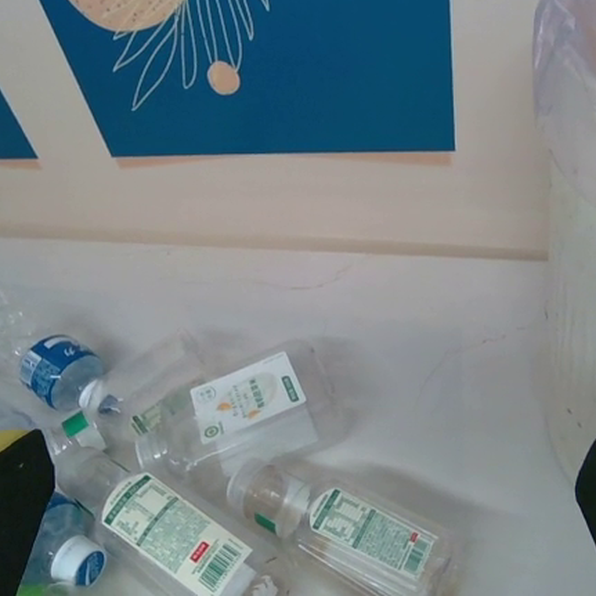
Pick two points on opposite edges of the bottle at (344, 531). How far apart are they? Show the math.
Actual size ≈ 5.2 cm
Endpoints: (325, 570), (364, 491)
Size in pixels = √((364 - 325)² + (570 - 491)²) = 88 px
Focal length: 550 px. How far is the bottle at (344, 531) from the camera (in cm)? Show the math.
Depth = focal length × actual size / size in pixels = 550 × 5.2 / 88 = 32.5 cm
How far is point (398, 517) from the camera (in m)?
0.334
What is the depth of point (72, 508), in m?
0.401
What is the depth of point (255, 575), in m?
0.323
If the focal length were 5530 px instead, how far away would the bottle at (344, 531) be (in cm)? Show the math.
Depth = focal length × actual size / size in pixels = 5530 × 5.2 / 88 = 326.8 cm
